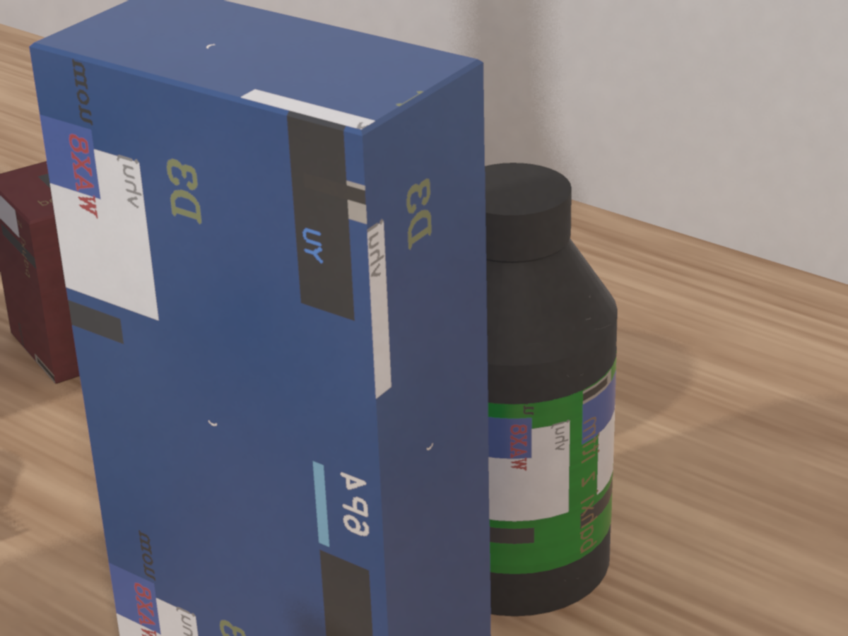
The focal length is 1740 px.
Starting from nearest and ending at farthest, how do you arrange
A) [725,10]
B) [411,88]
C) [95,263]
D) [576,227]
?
[411,88] < [95,263] < [725,10] < [576,227]

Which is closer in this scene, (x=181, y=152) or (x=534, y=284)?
(x=181, y=152)

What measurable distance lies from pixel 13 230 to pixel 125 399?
20.6 cm

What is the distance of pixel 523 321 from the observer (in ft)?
1.44

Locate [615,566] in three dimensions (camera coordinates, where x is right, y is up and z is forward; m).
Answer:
(0.054, -0.071, 0.497)

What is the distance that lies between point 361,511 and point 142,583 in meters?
0.08

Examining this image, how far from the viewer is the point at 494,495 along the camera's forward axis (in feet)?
1.51

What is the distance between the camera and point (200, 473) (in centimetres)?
38.1

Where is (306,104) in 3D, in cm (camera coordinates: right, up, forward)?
(-2.2, 3.9, 32.0)

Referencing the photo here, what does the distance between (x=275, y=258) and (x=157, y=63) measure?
0.146ft

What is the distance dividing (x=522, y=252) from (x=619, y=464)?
0.13 meters

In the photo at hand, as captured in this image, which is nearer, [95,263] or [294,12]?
[95,263]

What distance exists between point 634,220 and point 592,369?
239 mm

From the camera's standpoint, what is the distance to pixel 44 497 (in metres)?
0.53

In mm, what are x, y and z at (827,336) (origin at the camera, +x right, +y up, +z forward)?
(139, -6, 600)

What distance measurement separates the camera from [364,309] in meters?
0.33

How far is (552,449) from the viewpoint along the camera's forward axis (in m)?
0.45

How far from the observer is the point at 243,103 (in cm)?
32.3

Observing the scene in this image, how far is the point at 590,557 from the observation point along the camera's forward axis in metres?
0.48

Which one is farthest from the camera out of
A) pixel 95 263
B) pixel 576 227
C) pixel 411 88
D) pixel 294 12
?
pixel 294 12

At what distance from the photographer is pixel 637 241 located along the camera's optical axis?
2.178 ft

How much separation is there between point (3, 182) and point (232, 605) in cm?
23.6
